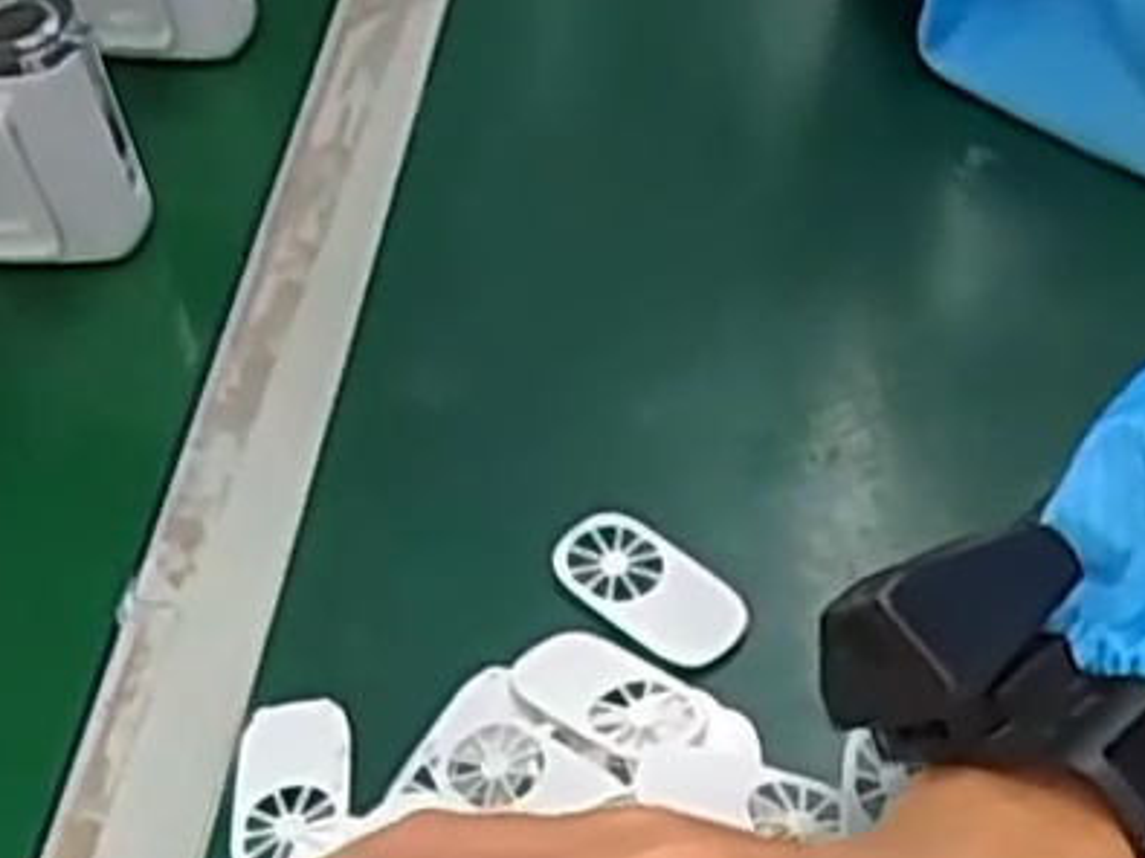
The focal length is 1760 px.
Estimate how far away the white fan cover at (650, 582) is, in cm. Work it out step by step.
Edges: (567, 529), (732, 653)
Real size ≈ 5.6 cm
Size in the image = √((732 − 567)² + (653 − 529)²) = 206 px
Depth = focal length × real size / size in the image = 1760 × 5.6 / 206 = 47.8 cm
